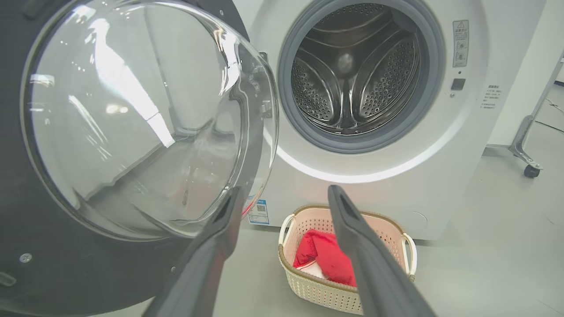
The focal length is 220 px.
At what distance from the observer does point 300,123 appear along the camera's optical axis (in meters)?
0.51

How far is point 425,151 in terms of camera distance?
0.48m

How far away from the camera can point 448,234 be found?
26.67 inches

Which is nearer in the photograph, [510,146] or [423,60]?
[423,60]

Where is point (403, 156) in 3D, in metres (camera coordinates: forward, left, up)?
(0.498, -0.283, 0.029)

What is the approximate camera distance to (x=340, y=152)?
52.9cm

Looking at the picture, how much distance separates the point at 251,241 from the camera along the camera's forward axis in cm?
60.1

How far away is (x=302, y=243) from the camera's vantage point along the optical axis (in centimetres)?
51.1

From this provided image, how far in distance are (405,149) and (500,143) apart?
3.006 ft

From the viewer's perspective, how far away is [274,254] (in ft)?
1.88

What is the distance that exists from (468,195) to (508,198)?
7.76 inches

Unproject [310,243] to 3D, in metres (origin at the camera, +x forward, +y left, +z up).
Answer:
(0.507, -0.066, -0.176)

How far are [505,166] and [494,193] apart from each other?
262mm

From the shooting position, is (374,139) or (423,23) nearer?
(423,23)

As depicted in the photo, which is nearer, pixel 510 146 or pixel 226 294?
pixel 226 294

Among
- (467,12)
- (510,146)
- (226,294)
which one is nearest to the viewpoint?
(467,12)

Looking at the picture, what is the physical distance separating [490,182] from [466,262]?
54.1 cm

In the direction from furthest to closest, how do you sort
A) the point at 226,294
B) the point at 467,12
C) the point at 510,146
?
1. the point at 510,146
2. the point at 226,294
3. the point at 467,12

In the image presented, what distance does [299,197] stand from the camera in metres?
0.59

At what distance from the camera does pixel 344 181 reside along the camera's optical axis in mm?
556

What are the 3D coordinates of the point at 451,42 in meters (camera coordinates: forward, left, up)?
(0.370, -0.302, 0.225)

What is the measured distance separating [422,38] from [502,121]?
0.91 metres

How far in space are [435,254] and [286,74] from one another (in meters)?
0.65
